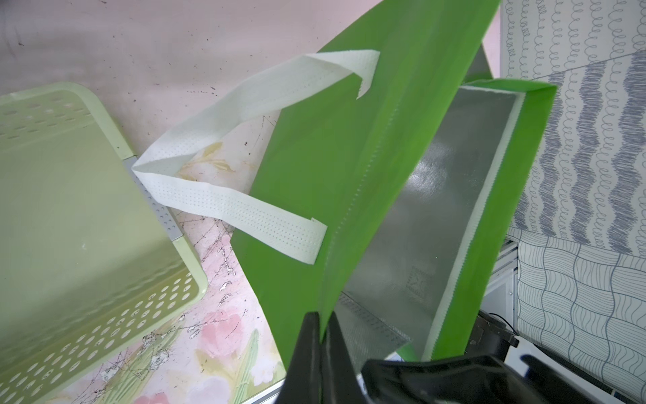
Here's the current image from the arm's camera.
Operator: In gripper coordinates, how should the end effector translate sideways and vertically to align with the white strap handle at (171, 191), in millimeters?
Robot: 92 mm left; 28 mm up.
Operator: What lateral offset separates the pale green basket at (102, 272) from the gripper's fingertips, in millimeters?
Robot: 257 mm left.
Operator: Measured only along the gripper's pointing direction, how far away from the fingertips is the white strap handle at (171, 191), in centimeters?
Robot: 6.5 cm.
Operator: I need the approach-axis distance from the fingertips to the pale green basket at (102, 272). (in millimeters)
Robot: 139 mm.
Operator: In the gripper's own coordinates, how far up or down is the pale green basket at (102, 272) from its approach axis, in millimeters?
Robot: 108 mm down.
